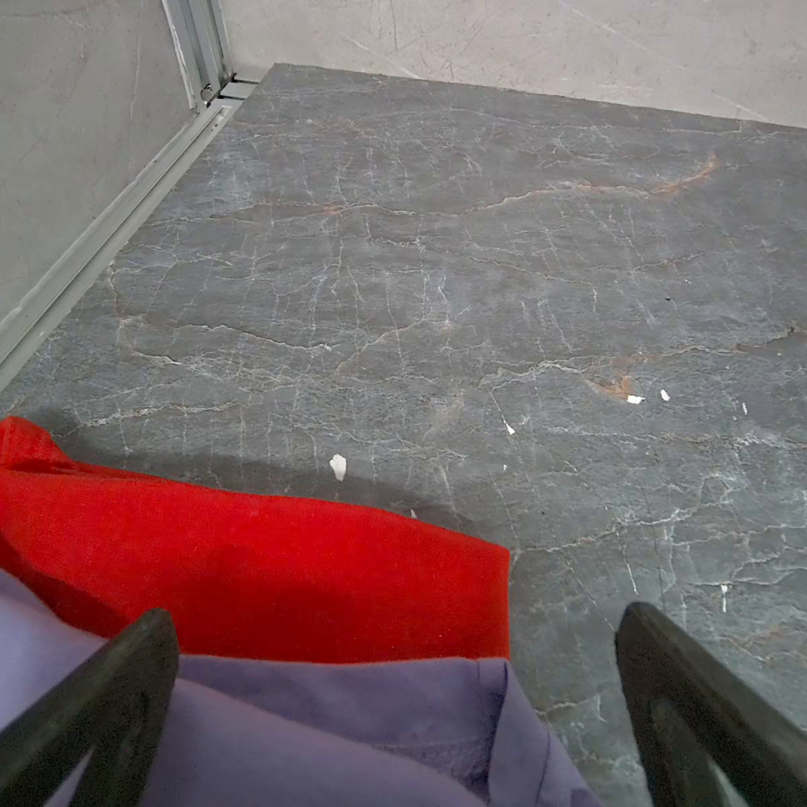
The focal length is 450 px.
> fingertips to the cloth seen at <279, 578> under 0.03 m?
no
